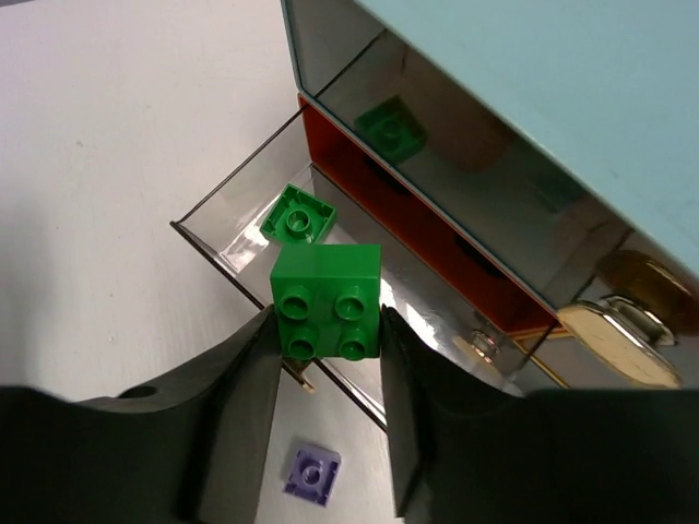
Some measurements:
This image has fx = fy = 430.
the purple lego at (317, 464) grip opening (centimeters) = 3.0
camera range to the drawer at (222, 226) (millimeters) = 230
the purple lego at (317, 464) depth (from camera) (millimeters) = 294
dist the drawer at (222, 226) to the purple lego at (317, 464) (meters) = 0.176
